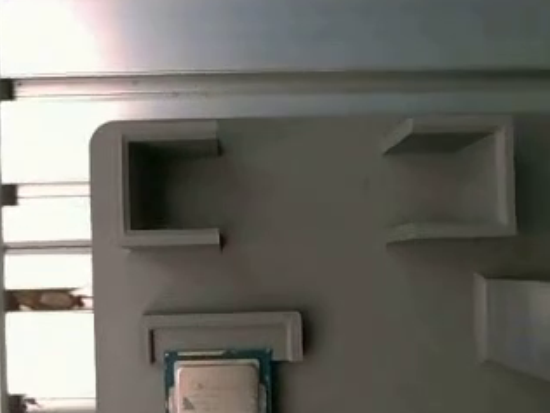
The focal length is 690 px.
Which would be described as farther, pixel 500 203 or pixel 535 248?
pixel 535 248

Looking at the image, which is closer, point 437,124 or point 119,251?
point 437,124

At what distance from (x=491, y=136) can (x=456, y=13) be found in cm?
6.7

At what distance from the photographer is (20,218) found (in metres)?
0.254

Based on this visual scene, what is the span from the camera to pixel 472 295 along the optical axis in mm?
257

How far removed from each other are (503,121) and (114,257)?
140 millimetres

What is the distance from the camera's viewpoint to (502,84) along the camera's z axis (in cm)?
27.1

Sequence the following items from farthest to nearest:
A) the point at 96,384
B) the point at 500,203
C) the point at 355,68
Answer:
the point at 355,68 > the point at 96,384 > the point at 500,203

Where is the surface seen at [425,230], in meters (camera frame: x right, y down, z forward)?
(0.047, 0.008, 0.218)

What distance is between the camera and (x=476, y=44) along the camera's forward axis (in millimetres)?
270

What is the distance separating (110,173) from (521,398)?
17.3 cm

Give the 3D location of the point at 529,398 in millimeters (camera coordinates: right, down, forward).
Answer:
(95, 71, 256)

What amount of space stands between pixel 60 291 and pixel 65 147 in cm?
5.4

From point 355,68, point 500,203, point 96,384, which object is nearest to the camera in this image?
point 500,203

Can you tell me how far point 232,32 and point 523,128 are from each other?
0.372 ft

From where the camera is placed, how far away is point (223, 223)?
252 mm

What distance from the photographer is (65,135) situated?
10.12 inches

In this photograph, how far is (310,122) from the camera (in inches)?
10.09

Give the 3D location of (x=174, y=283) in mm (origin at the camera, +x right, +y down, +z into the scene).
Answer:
(-37, 28, 249)

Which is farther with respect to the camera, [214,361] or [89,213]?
[89,213]

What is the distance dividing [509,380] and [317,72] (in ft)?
0.444

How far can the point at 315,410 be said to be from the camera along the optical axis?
0.250 meters

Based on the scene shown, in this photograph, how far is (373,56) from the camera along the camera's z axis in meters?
0.267
